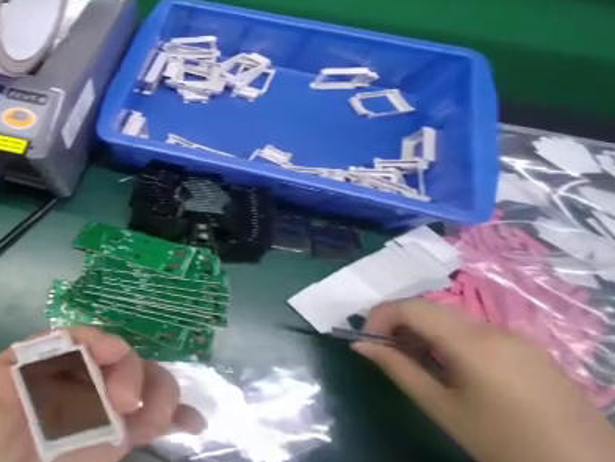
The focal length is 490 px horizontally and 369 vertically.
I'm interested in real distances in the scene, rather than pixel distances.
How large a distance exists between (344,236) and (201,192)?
0.371 ft

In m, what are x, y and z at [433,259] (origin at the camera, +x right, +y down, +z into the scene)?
(0.076, 0.021, 0.408)

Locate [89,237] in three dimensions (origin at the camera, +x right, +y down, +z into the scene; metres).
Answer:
(-0.140, 0.014, 0.327)

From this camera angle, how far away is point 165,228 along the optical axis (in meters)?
0.35

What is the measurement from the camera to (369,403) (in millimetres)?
398

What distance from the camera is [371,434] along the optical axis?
0.40 metres

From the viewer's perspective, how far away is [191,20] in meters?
0.36

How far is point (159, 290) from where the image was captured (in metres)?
0.32

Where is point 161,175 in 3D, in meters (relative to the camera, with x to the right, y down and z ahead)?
(-0.093, -0.045, 0.340)

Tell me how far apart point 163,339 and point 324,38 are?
0.31 m

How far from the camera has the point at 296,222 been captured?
0.39 meters

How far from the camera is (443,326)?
31.1cm

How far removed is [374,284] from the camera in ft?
1.28

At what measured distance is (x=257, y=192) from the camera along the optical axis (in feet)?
1.18
